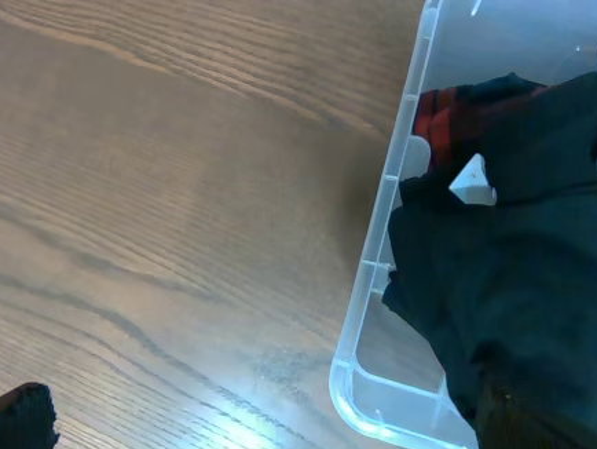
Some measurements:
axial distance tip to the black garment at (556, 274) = 12.7 centimeters.
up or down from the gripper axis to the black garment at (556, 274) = Down.
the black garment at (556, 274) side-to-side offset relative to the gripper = Right 15.3 centimeters.
